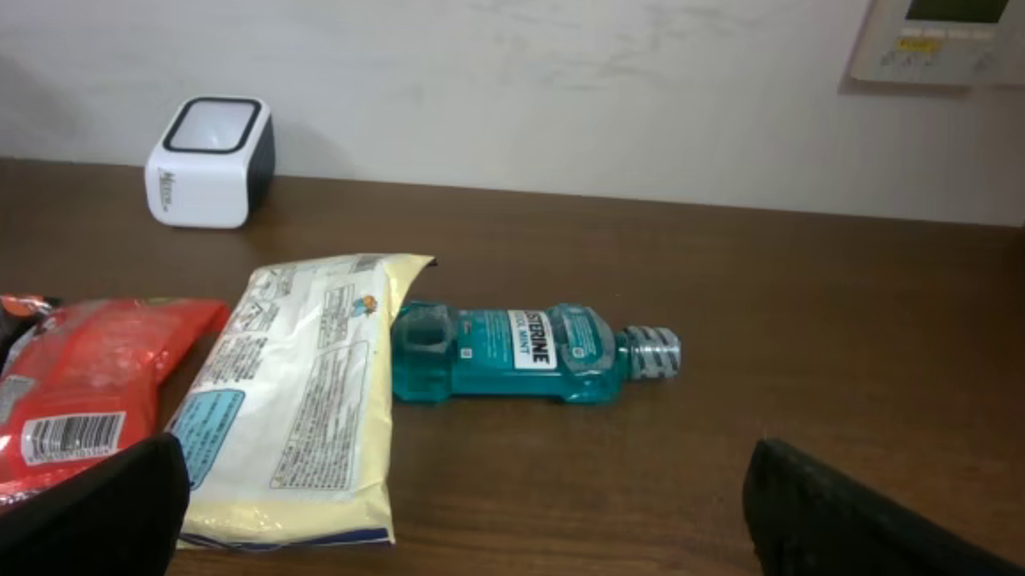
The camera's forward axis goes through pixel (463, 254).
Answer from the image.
What is the 3D position of the barcode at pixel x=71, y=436 relative to the camera, given as x, y, z in millimetres with axes x right, y down, z forward? [-182, 85, 265]
Could you estimate the x, y, z coordinates of the bottle relative to the camera? I'd like them in millimetres, and the axes are x right, y down, z forward. [40, 57, 334]
